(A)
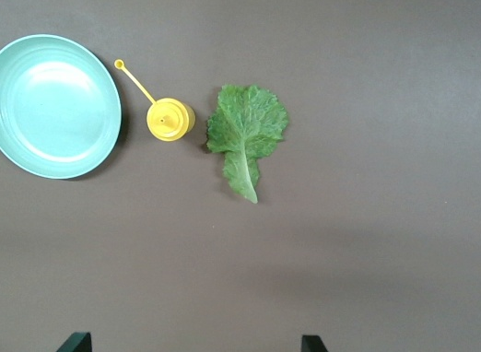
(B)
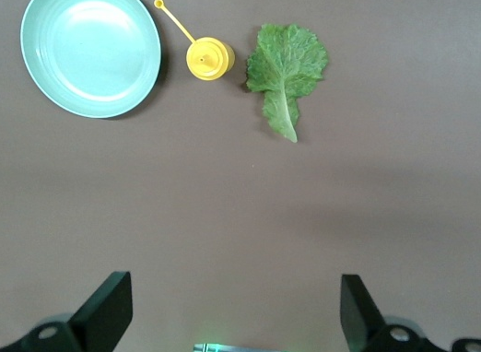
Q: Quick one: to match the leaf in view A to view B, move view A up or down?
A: up
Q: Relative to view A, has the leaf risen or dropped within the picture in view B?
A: risen
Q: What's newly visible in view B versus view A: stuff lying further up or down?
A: down
